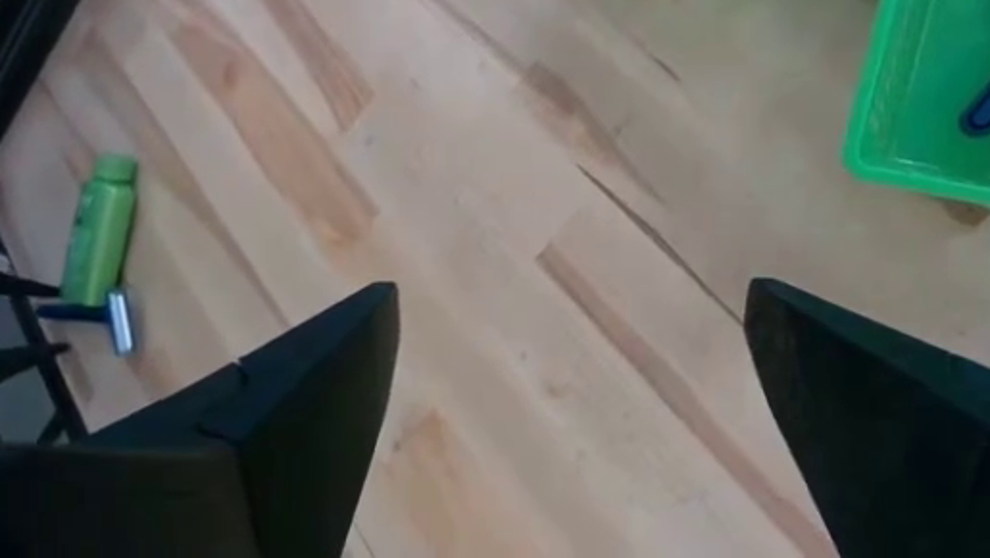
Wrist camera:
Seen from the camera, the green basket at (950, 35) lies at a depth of 0.214 m.
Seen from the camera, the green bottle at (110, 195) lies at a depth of 0.403 m.
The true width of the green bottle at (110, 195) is 0.034 m.
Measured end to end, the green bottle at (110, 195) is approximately 0.097 m.
